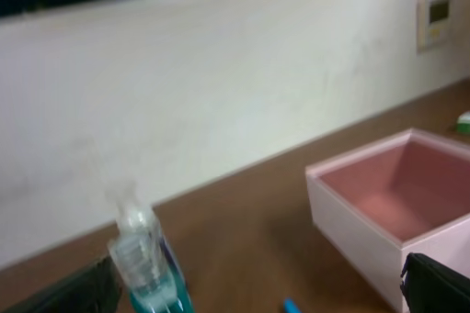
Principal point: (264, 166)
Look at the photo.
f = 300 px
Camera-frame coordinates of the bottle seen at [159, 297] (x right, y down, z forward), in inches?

(-2.9, 3.7, 8.3)

